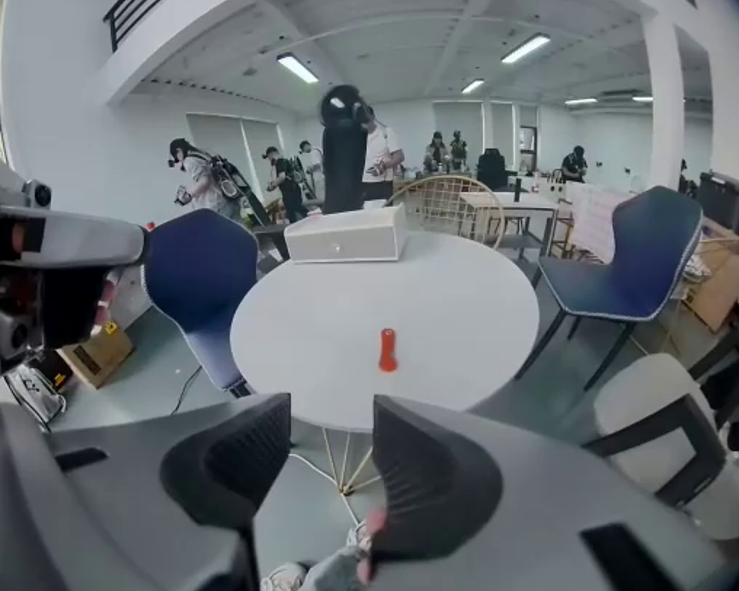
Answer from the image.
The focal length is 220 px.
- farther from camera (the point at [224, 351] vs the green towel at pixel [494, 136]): Not found.
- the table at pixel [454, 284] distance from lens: 0.330 m.
